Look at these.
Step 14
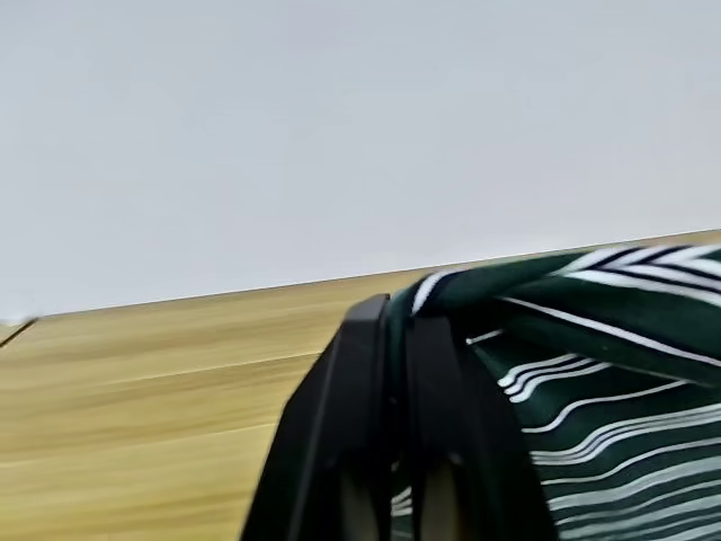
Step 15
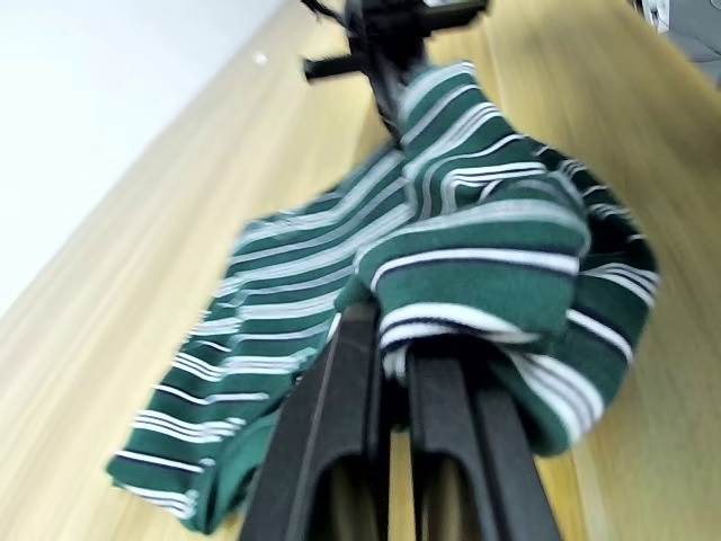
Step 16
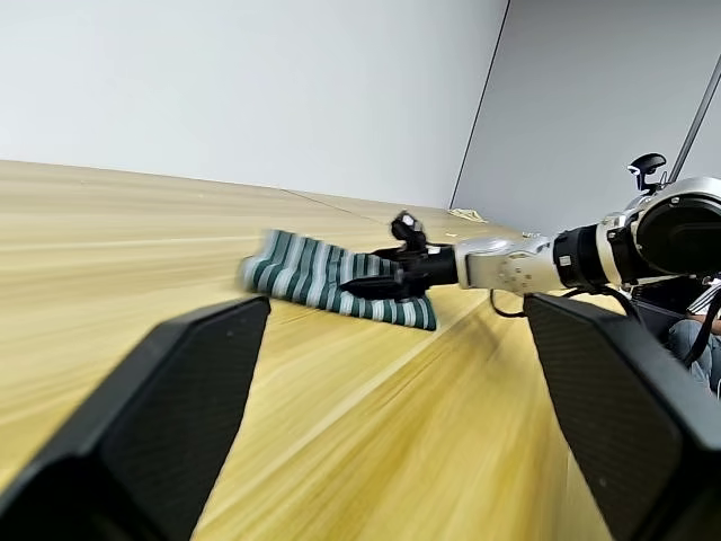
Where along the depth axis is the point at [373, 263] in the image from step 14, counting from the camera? 0.570 meters
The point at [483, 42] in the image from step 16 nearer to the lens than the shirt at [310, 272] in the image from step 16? no
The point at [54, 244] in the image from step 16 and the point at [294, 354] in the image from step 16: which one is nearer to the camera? the point at [294, 354] in the image from step 16
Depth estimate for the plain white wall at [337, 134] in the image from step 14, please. 0.482 meters
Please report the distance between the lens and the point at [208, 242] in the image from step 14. 0.535 meters
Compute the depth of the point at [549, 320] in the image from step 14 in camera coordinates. 0.085 meters
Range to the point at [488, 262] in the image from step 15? 0.063 meters
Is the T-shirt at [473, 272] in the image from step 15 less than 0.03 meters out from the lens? no
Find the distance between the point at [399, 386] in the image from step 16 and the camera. 0.267 meters
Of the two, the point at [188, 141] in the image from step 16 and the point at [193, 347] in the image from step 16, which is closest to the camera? the point at [193, 347] in the image from step 16
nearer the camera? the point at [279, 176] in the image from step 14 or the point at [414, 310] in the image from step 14 the point at [414, 310] in the image from step 14
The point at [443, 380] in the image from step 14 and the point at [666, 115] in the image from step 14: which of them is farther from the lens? the point at [666, 115] in the image from step 14
